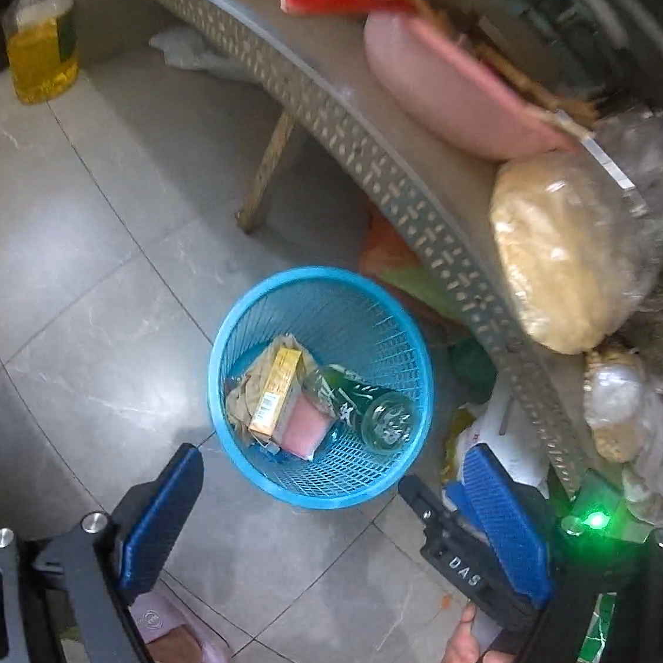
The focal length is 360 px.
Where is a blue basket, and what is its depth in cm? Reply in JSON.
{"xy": [340, 316], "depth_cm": 45.6}
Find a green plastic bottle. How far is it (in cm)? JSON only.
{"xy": [380, 414], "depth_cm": 43.9}
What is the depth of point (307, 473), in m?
0.44
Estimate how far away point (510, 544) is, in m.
0.08
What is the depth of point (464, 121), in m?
0.24
